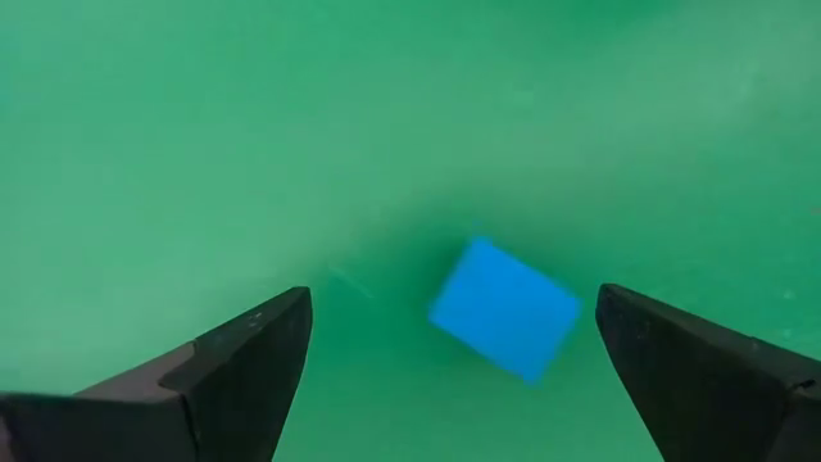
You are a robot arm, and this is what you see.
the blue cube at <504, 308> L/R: Right
